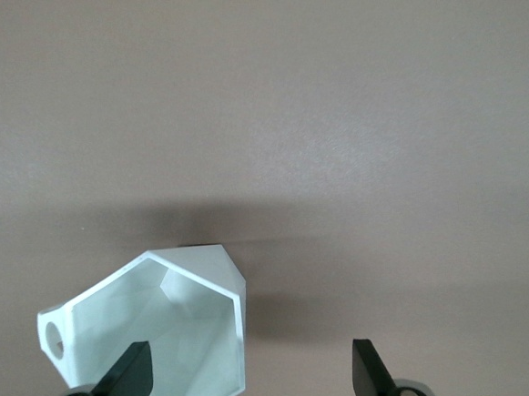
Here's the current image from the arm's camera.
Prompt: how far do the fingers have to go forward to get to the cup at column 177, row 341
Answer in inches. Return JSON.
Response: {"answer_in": 2.1}

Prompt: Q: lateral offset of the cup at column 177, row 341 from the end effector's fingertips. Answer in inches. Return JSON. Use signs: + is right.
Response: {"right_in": -2.0}

